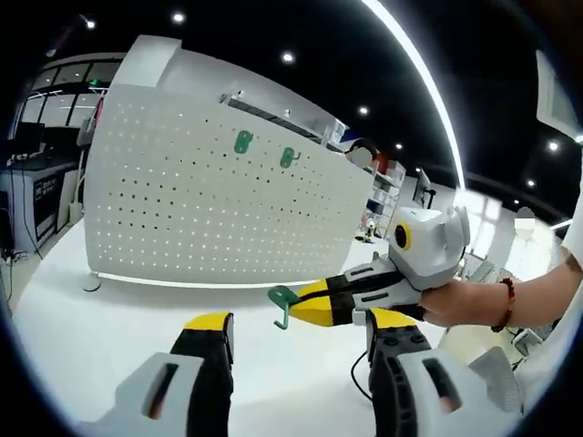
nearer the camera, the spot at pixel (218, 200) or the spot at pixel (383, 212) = spot at pixel (218, 200)
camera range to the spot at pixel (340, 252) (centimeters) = 59.8
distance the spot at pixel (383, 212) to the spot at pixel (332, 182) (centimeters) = 461.1
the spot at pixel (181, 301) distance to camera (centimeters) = 30.3
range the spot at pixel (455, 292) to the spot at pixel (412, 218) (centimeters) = 9.5
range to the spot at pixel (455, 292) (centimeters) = 13.6
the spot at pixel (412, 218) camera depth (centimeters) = 15.0
